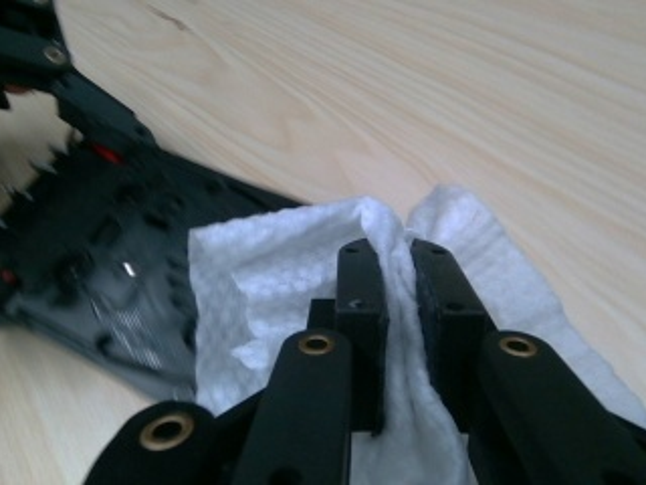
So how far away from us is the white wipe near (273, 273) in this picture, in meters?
0.089 m
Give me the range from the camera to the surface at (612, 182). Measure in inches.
6.2 in
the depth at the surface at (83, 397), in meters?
0.143 m
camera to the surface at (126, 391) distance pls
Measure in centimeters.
14.1 cm
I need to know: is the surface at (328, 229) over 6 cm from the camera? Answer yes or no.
Yes
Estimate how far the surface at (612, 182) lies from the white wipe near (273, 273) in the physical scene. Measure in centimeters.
14.1 cm
